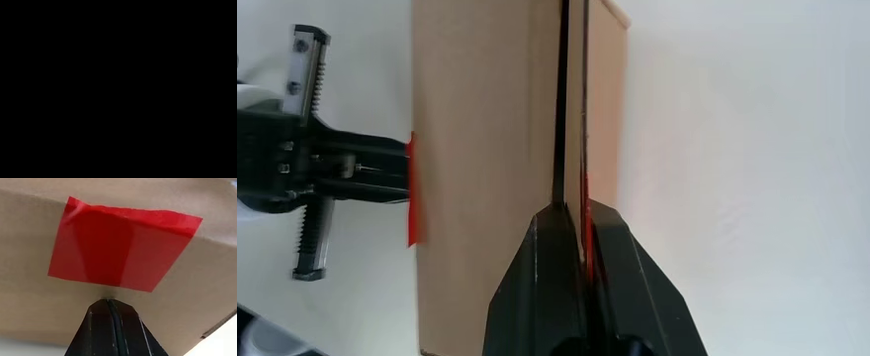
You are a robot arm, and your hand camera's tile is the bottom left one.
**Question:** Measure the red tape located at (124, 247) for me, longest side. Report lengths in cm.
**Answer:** 4.0 cm

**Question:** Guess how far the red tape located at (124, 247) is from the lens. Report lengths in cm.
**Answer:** 7.3 cm

